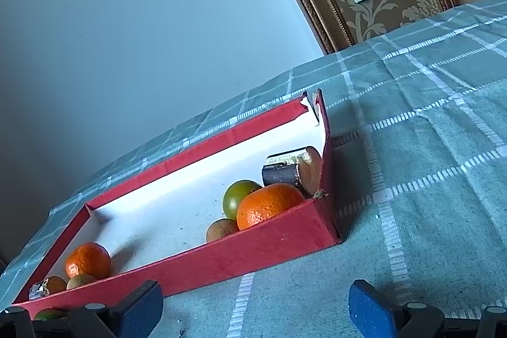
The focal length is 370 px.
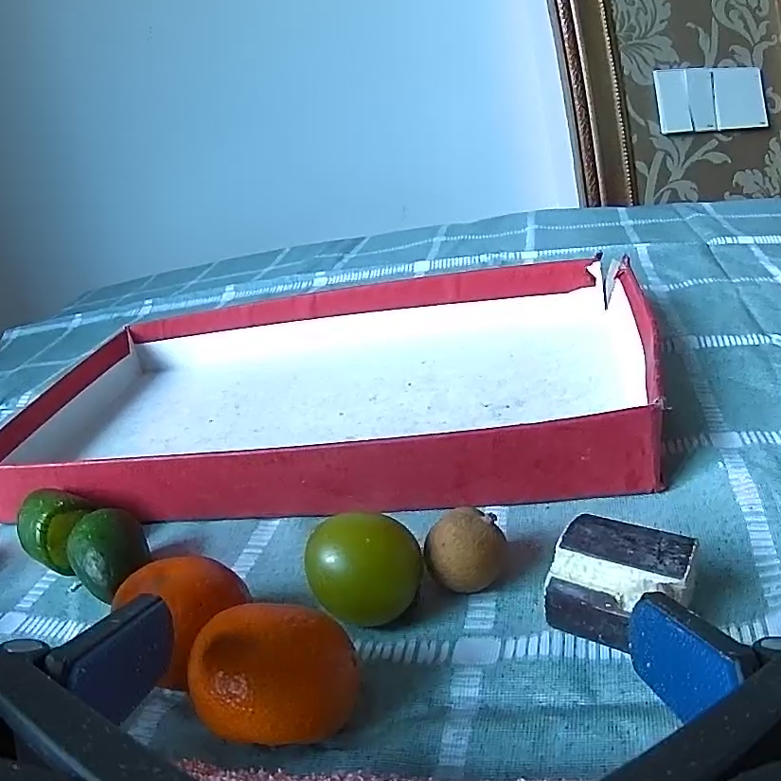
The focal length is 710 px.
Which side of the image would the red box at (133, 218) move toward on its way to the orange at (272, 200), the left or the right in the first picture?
right

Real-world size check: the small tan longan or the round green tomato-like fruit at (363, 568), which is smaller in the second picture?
the small tan longan

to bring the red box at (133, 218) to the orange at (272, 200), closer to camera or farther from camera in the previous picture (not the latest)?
closer

